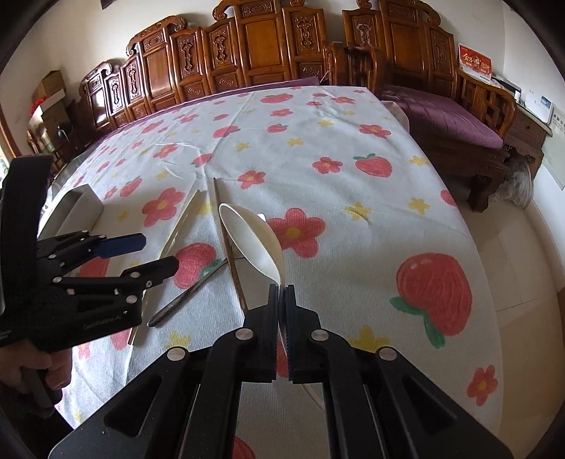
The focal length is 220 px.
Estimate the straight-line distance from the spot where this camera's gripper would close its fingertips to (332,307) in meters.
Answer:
0.045

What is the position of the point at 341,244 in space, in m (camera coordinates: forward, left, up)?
(0.182, -0.052, -0.006)

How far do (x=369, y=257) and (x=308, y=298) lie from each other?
6.2 centimetres

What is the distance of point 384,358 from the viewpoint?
0.063m

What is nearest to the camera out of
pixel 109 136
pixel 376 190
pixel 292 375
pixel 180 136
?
pixel 292 375

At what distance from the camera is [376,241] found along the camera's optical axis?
7.05 inches

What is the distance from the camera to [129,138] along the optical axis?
1.653 feet

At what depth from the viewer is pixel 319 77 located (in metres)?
0.935

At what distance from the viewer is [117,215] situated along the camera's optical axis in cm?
26.1

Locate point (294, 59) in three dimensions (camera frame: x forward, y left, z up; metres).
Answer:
(0.871, -0.071, 0.958)

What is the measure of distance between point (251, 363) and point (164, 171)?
1.104 ft

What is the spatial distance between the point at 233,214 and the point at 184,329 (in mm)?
101

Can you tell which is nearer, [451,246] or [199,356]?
[199,356]

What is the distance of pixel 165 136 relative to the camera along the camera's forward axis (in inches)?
16.28

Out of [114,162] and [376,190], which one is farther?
[114,162]

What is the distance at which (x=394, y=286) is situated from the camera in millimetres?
152

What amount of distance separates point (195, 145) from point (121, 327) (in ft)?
1.110

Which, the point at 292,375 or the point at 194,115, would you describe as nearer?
the point at 292,375

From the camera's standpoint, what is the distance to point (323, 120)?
33.6 cm

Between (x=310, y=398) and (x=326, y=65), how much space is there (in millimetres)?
1282

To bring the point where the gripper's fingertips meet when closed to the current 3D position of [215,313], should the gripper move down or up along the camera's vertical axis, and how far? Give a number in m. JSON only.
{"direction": "down", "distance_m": 0.023}

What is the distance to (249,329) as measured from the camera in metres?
0.086

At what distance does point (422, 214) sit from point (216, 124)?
402mm

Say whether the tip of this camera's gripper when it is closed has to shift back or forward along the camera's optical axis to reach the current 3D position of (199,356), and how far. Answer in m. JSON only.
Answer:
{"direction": "back", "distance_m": 0.057}

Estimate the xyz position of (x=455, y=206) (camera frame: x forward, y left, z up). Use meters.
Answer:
(0.189, -0.200, 0.037)

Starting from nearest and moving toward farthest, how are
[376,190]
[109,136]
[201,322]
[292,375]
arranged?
[292,375], [201,322], [376,190], [109,136]

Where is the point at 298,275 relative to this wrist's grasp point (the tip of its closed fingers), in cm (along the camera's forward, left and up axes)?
(4.1, -1.3, 0.7)
